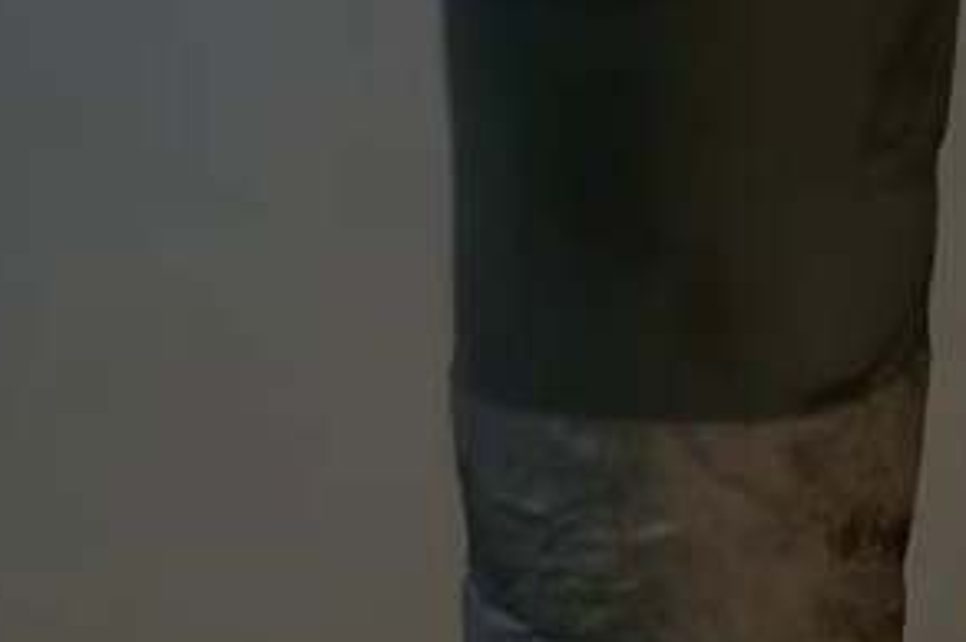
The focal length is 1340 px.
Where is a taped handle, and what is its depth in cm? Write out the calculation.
Location: (696, 620)
Endpoints: (458, 339), (924, 339)
Size in pixels = 924 − 458 = 466 px
True size ≈ 2.1 cm
Depth = focal length × true size / size in pixels = 1340 × 2.1 / 466 = 6.0 cm
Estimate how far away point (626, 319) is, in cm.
5.7
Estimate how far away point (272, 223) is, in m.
0.290
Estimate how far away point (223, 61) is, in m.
0.279
